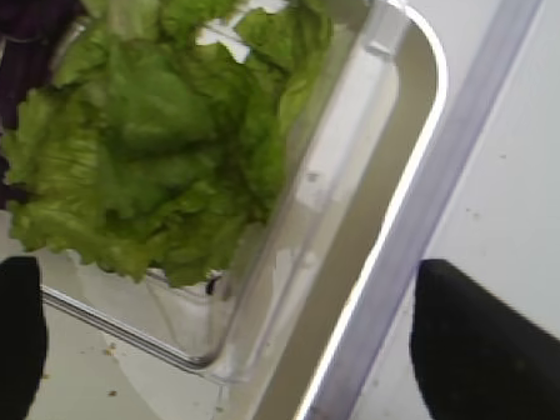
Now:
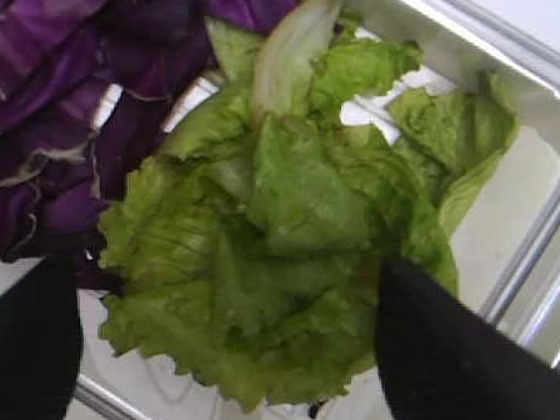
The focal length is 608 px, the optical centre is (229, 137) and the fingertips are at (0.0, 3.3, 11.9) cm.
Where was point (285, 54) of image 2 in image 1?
out of view
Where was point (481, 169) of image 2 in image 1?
[305, 64]
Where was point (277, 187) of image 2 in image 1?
[127, 94]
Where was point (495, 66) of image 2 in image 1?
out of view
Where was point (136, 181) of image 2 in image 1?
[25, 111]
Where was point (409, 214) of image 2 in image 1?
[245, 106]
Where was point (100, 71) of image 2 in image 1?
out of view
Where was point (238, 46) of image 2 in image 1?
out of view
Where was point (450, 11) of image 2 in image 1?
out of view
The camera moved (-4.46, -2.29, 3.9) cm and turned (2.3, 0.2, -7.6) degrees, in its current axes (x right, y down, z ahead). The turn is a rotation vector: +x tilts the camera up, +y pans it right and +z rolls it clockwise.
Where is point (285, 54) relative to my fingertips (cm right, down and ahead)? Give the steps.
In image 1: out of view, so can't triangulate
Depth by eye ≈ 17.8 cm
Right of the camera = (x - centre x) * depth / focal length = (285 - 229) * 17.8 / 608 = 1.6 cm
Down from the camera = (y - centre y) * depth / focal length = (54 - 137) * 17.8 / 608 = -2.4 cm
Offset = (right, down, depth) - fingertips = (1.6, -2.4, 17.8) - (0.0, 3.3, 11.9) = (1.6, -5.7, 5.9) cm
Would the fingertips close on that exact spot? no
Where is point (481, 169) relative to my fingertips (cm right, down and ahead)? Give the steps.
In image 1: (305, 64)
Lens distortion: small
Corrected for the turn = (305, 64) rotated by (-2.3, -0.2, 7.6) degrees = (310, 99)
Disparity in x = 310 - 481 = -171 px
Pixels from centre = 310 - 229 = 81 px
Depth = (focal length * move right - pixels from centre * move ahead) / disparity = (608 * (-4.46) - 81 * 3.9) / (-171) = (-2711.68 - 315.9) / (-171) = -3027.58 / (-171) = 17.7 cm
Right of the camera = (x - centre x) * depth / focal length = (481 - 229) * 17.7 / 608 = 7.3 cm
Down from the camera = (y - centre y) * depth / focal length = (169 - 137) * 17.7 / 608 = 0.9 cm
Offset = (right, down, depth) - fingertips = (7.3, 0.9, 17.7) - (0.0, 3.3, 11.9) = (7.3, -2.4, 5.8) cm
Would the fingertips close on that exact spot? no
